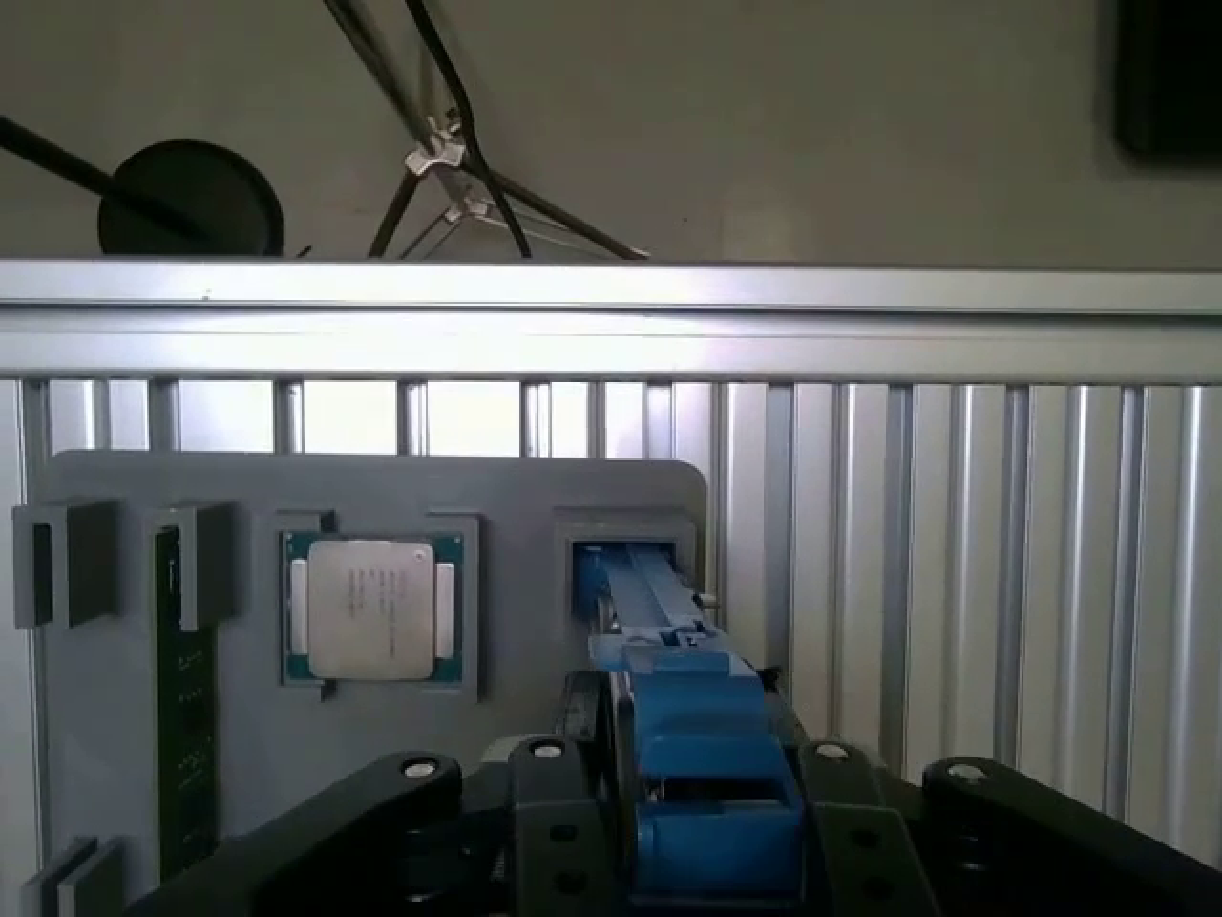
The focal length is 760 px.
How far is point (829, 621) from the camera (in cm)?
25.6
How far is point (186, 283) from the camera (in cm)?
24.0
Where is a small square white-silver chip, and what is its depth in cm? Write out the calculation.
Pixel: (371, 587)
Edge pixels: (371, 541), (371, 679)
Size in pixels = 679 − 541 = 138 px
Real size ≈ 4.2 cm
Depth = focal length × real size ÷ size in pixels = 760 × 4.2 ÷ 138 = 23.1 cm
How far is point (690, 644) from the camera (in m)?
0.146
